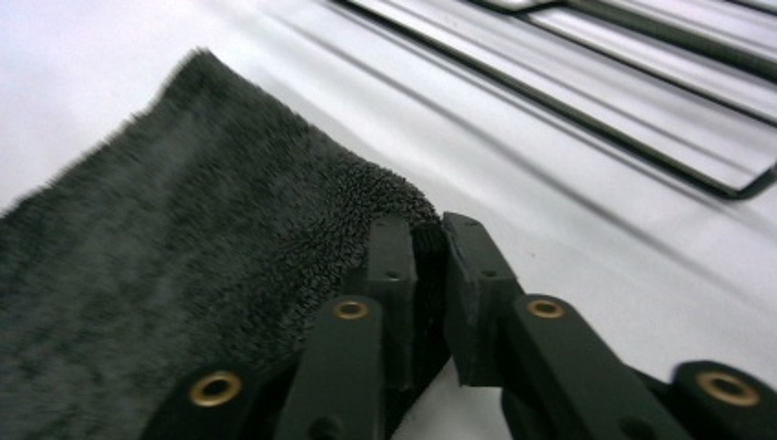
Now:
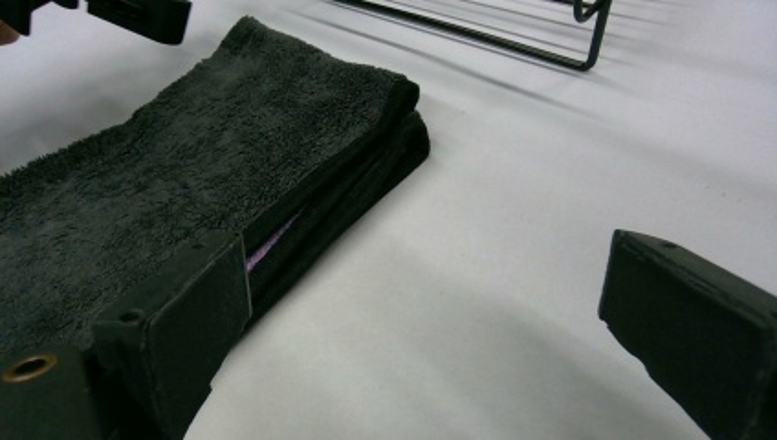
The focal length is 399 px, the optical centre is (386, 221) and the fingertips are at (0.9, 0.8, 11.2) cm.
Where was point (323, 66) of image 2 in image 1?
[314, 162]
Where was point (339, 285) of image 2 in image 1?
out of view
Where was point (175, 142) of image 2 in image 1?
[89, 280]
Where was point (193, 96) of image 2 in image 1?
[116, 195]
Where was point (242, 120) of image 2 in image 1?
[188, 258]
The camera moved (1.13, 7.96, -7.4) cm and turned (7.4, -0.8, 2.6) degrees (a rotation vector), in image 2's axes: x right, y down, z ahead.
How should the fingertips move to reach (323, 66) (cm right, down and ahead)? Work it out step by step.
Match in image 1: (314, 162)
Lens distortion: small
Without the rotation = (314, 162) rotated by (-7.4, 0.8, -2.6) degrees = (319, 217)
Shift in y = 217 − 66 = 151 px
Pixels from centre = 217 − 221 = -4 px
Depth = (focal length × move down − pixels from centre × move ahead) / shift = (399 × 7.96 − (-4) × (-7.4)) / 151 = (3176.04 − 29.6) / 151 = 3146.44 / 151 = 20.8 cm
Right of the camera = (x − centre x) × depth / focal length = (323 − 386) × 20.8 / 399 = -3.3 cm
Down from the camera = (y − centre y) × depth / focal length = (66 − 221) × 20.8 / 399 = -8.1 cm
From the fingertips = (right, down, depth) − fingertips = (-3.3, -8.1, 20.8) − (0.9, 0.8, 11.2) = (-4.2, -8.9, 9.6) cm
Between the fingers? no
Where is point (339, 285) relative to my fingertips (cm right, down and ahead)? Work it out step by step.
Match in image 1: out of view, so can't triangulate
Depth by eye ≈ 15.7 cm
Right of the camera = (x − centre x) × depth / focal length = (339 − 386) × 15.7 / 399 = -1.8 cm
Down from the camera = (y − centre y) × depth / focal length = (285 − 221) × 15.7 / 399 = 2.5 cm
From the fingertips = (right, down, depth) − fingertips = (-1.8, 2.5, 15.7) − (0.9, 0.8, 11.2) = (-2.7, 1.7, 4.5) cm
Between the fingers? no
